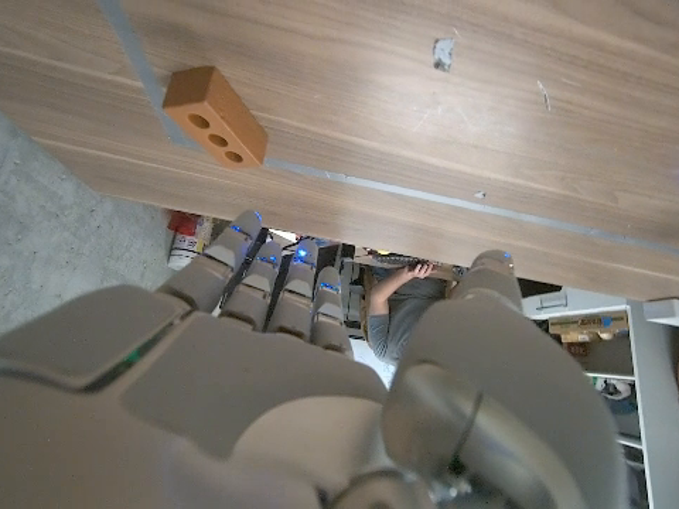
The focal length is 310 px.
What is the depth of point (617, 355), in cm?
285.8
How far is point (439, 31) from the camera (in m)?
0.253
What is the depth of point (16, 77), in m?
0.369
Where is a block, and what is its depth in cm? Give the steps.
Pixel: (205, 106)
Edges: (196, 140), (239, 97)
Span in the image = sqrt((239 - 196)^2 + (140 - 97)^2) = 61 px
Physical span: about 6.5 cm
Depth = focal length * physical span / span in the image = 310 * 6.5 / 61 = 33.0 cm
